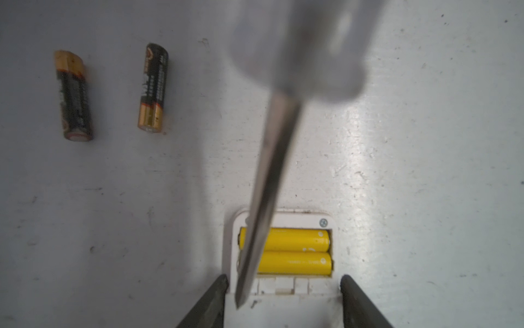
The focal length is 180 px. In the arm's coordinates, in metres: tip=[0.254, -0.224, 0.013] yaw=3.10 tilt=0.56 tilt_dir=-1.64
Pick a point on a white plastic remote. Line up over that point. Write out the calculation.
White plastic remote: at (283, 286)
Where the gripper would land: (280, 285)
Offset right in the picture ≈ 0.001 m
Offset up in the picture ≈ 0.004 m
Picture right, in the arm's axes = (cos(yaw), sin(yaw)) = (cos(3.10), sin(3.10)) = (-0.999, 0.042)
Picture up, in the arm's axes = (-sin(yaw), cos(yaw)) = (-0.042, -0.999)
Move = offset right · picture right + offset up · picture up = 0.001 · (-0.999, 0.042) + 0.004 · (-0.042, -0.999) = (-0.001, -0.004) m
Target = tip + move = (0.254, -0.224) + (-0.001, -0.004) = (0.253, -0.228) m
Length of the move = √((-0.001)² + (-0.004)²) = 0.004 m
Lined up before the move (within 0.02 m)? 0.004 < 0.02, so yes
